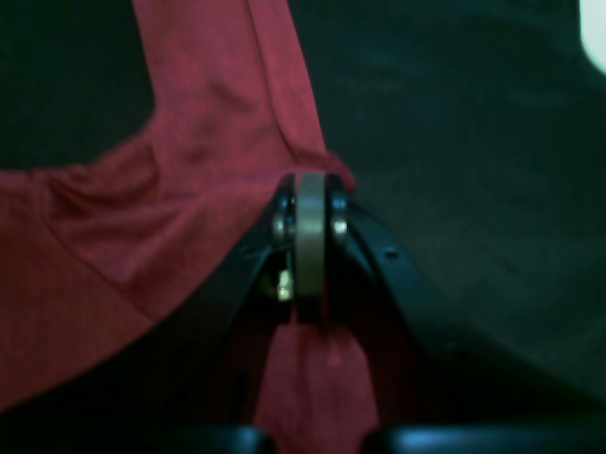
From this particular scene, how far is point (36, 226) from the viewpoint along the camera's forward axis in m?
0.167

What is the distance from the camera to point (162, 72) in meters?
0.197

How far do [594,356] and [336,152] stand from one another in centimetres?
19.6

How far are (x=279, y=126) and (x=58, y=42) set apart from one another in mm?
134

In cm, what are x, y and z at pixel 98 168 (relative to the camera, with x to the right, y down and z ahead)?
(-10.0, -2.9, 17.4)

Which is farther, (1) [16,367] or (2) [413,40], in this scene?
(2) [413,40]

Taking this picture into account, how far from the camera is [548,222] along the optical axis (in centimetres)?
20.7

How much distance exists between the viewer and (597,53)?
8.90 inches

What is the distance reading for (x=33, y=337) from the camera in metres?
0.162

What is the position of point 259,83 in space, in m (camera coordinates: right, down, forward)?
(-0.024, -0.079, 0.192)

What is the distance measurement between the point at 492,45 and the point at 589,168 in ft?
0.334

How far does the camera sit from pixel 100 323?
0.538ft

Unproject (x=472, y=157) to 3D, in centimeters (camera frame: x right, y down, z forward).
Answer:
(10.5, -4.3, 20.9)

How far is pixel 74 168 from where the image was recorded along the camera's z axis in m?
0.172

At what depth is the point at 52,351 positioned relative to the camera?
0.161m

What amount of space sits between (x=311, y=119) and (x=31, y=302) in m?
0.164

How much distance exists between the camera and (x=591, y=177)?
214 millimetres

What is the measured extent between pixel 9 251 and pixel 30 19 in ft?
0.435

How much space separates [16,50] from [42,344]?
0.522 ft
